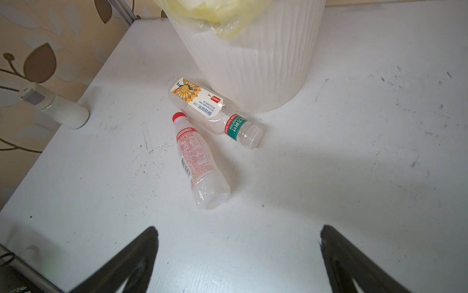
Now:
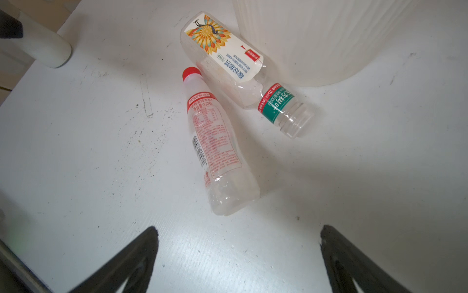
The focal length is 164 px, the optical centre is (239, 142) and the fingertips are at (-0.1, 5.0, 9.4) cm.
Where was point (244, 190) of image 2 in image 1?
[217, 186]
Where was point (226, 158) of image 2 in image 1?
[203, 168]
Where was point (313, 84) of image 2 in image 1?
[263, 110]
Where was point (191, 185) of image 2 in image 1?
[184, 197]
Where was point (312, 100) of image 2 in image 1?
[264, 121]
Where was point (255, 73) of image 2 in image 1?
[218, 110]
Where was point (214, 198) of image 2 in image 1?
[198, 196]
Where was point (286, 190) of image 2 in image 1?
[253, 187]
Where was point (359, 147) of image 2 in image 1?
[299, 148]
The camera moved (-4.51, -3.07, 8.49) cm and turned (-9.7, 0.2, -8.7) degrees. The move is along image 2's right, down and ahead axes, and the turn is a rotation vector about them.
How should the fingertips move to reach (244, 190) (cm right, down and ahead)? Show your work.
Match in image 1: (217, 186)
Lens distortion: small
With the camera's turn undone = (217, 186) rotated by (9.7, -0.2, 8.7) degrees = (213, 154)
Shift in y = 154 - 190 = -36 px
Pixels from centre = 154 - 142 = 12 px
Depth = (focal length × move down - pixels from centre × move ahead) / shift = (164 × (-3.07) - 12 × 8.49) / (-36) = (-503.48 - 101.88) / (-36) = -605.36 / (-36) = 16.8 cm
Right of the camera ≈ 0.5 cm
Down from the camera ≈ 4.6 cm
From the fingertips = (right, down, depth) - fingertips = (0.5, 4.6, 16.8) - (-0.1, 5.0, 9.4) = (0.6, -0.4, 7.4) cm
Between the fingers? no
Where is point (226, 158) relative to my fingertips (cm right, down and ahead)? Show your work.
Match in image 1: (203, 168)
Lens distortion: small
With the camera's turn undone = (203, 168) rotated by (9.7, -0.2, 8.7) degrees = (201, 134)
Shift in x = 201 - 226 = -25 px
Pixels from centre = 201 - 239 = -38 px
Depth = (focal length × move right - pixels from centre × move ahead) / shift = (164 × (-4.51) - (-38) × 8.49) / (-25) = (-739.64 - (-322.62)) / (-25) = -417.02 / (-25) = 16.7 cm
Right of the camera ≈ -1.4 cm
Down from the camera ≈ 1.5 cm
From the fingertips = (right, down, depth) - fingertips = (-1.4, 1.5, 16.7) - (-0.1, 5.0, 9.4) = (-1.3, -3.5, 7.3) cm
Between the fingers? no
